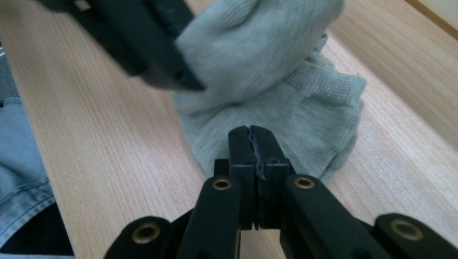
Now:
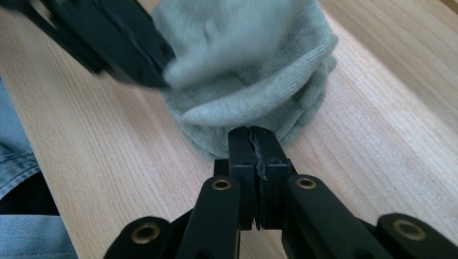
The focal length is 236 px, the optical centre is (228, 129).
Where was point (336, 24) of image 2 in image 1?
[366, 72]
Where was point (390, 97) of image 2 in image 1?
[428, 150]
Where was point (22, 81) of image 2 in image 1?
[46, 119]
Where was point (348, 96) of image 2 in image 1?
[383, 147]
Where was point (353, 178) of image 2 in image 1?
hidden
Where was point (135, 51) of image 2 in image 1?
moved
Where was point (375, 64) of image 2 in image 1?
[409, 114]
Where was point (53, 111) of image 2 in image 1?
[76, 151]
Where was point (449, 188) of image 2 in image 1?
out of view
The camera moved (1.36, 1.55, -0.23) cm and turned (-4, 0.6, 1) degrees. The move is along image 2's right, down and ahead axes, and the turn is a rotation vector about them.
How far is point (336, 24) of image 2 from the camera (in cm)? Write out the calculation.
Same point in image 1: (366, 72)
Lens distortion: small
With the camera's turn undone = (366, 72) rotated by (4, -0.6, -1) degrees = (364, 52)
Shift in x = 364 − 336 = 28 px
Pixels from centre = 364 − 228 = 136 px
Depth = (focal length × move right − pixels from centre × move ahead) ÷ shift = (236 × 1.36 − 136 × (-0.23)) ÷ 28 = (320.96 − (-31.28)) ÷ 28 = 352.24 ÷ 28 = 12.6 cm
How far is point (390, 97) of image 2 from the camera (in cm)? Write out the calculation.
Same point in image 1: (428, 150)
Lens distortion: small
With the camera's turn undone = (428, 150) rotated by (4, -0.6, -1) degrees = (423, 130)
Shift in x = 423 − 390 = 33 px
Pixels from centre = 423 − 228 = 195 px
Depth = (focal length × move right − pixels from centre × move ahead) ÷ shift = (236 × 1.36 − 195 × (-0.23)) ÷ 33 = (320.96 − (-44.85)) ÷ 33 = 365.81 ÷ 33 = 11.1 cm
